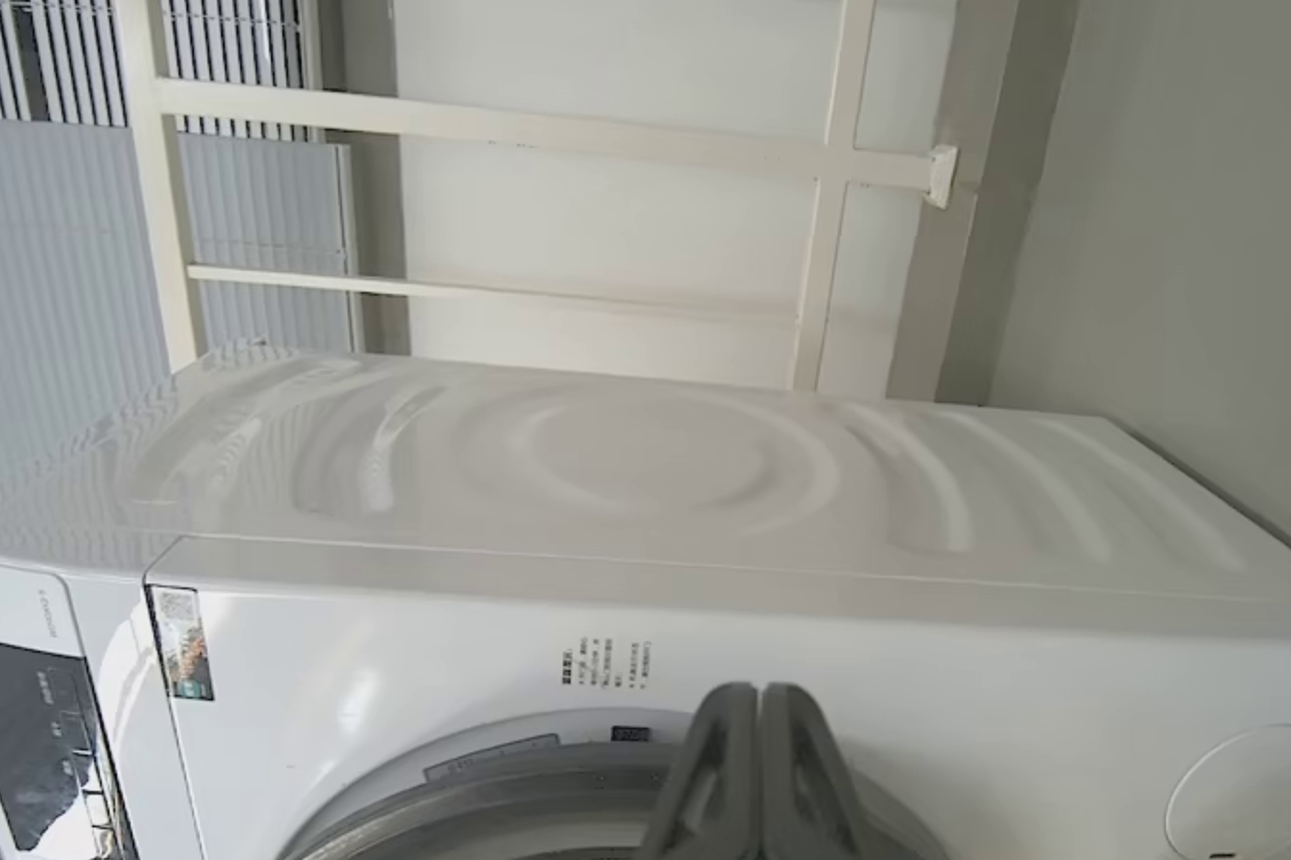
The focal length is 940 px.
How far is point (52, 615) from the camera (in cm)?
45.7
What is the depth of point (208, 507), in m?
0.51
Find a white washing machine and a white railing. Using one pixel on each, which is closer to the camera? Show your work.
White washing machine: pixel (342, 622), depth ≈ 45.2 cm
White railing: pixel (830, 162), depth ≈ 105.4 cm
Depths: 45.2 < 105.4
Answer: white washing machine
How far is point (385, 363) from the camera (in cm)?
73.8
